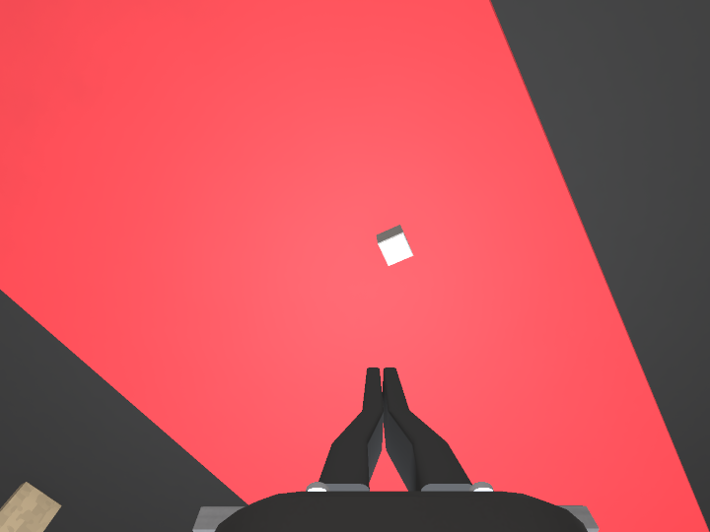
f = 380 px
the surface at (565, 428)/the cube near (393, 245) closer to camera: The cube near (393, 245)
estimated depth of the surface at (86, 11): 36cm
depth of the surface at (96, 172): 42cm
lens-to-surface at (659, 110) distance: 101cm
depth to the surface at (156, 531): 172cm
